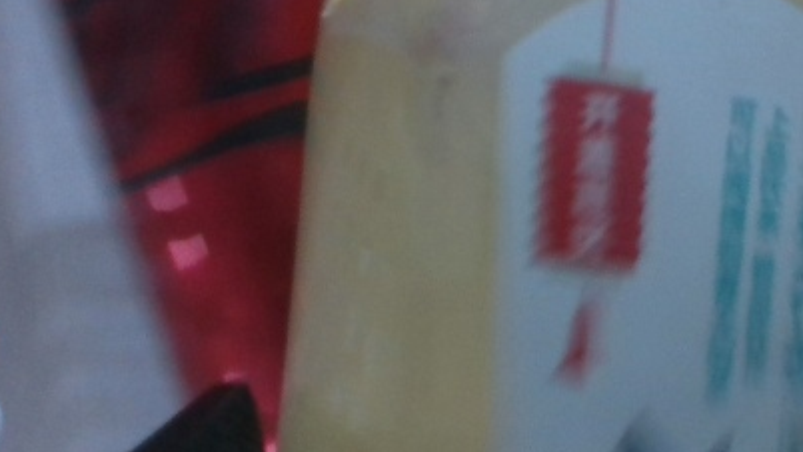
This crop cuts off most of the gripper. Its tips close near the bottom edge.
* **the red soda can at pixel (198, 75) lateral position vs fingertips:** 7 centimeters to the left.
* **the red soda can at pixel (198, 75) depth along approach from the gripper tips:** 7 centimeters.
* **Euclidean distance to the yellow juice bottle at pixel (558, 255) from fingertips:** 4 centimeters.
